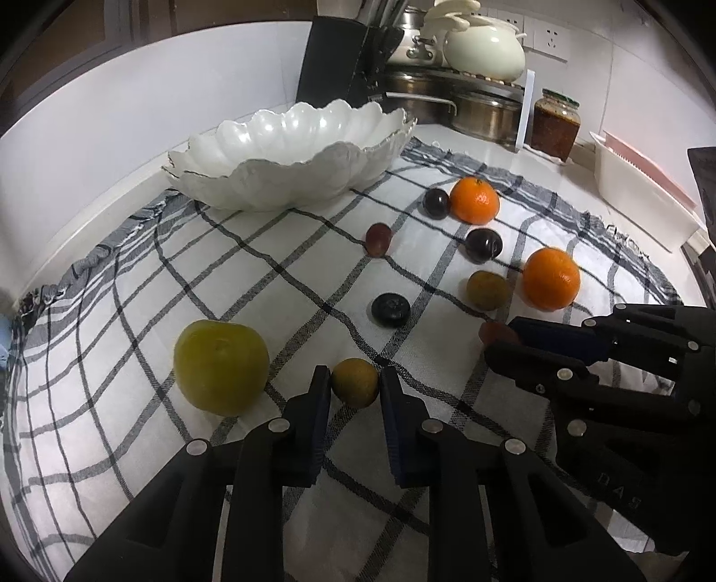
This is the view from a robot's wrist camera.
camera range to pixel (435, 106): 44 centimeters.
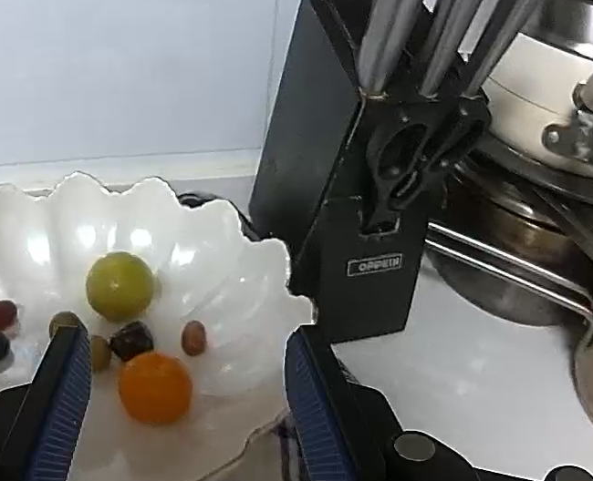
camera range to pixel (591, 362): 38 centimeters.
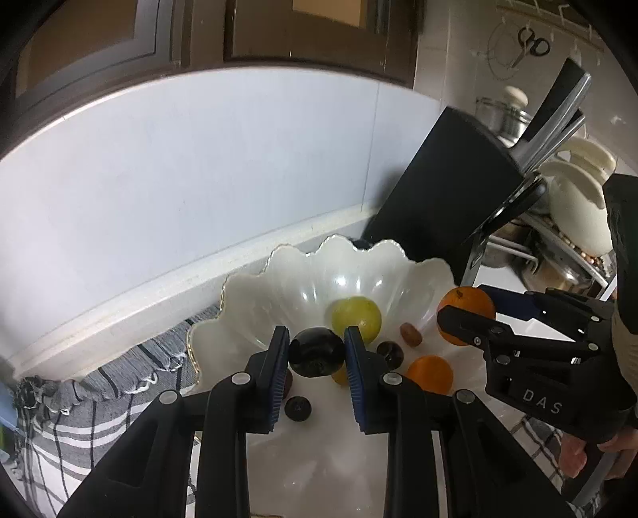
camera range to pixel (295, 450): 16 centimeters.
